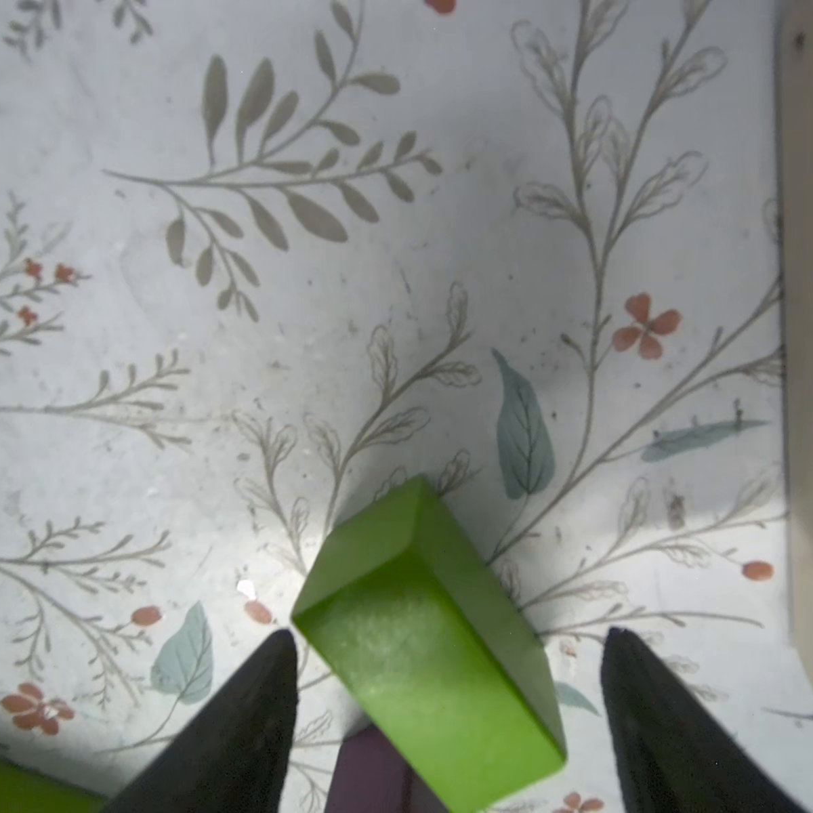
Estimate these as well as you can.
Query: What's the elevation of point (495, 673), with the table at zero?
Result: 27 mm
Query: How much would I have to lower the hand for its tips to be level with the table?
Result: 26 mm
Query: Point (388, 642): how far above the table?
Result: 27 mm
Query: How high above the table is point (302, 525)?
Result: 0 mm
